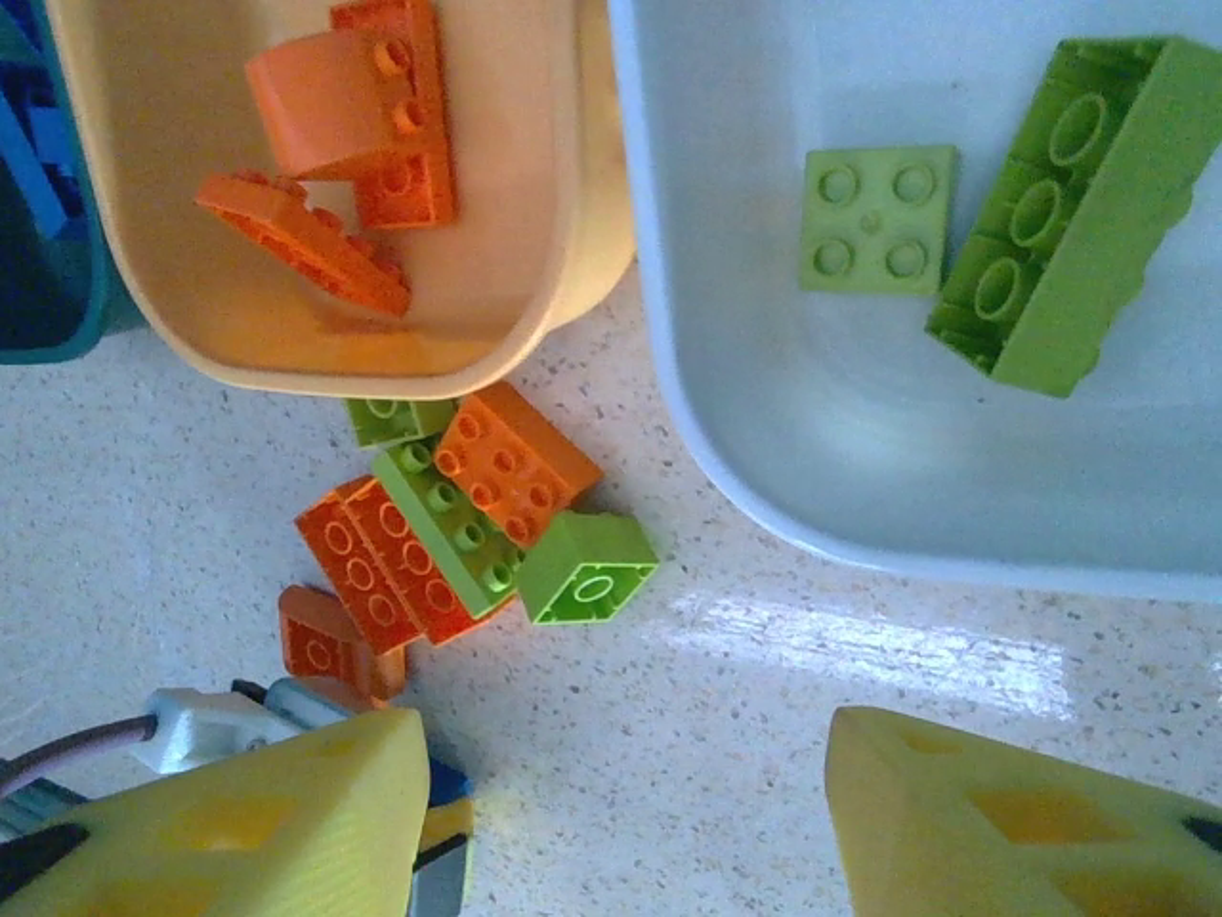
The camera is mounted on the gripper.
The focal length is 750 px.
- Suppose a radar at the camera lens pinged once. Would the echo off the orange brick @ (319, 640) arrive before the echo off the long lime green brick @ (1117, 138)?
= no
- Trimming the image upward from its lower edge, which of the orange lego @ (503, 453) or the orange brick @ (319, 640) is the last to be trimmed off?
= the orange lego
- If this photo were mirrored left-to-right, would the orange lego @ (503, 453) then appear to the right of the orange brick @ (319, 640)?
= no
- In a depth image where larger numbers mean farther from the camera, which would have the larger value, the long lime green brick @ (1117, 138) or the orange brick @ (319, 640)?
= the orange brick
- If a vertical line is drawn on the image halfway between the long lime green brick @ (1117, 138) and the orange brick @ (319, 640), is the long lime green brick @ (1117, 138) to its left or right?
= right
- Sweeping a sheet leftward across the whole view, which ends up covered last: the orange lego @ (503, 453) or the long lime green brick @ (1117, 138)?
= the orange lego
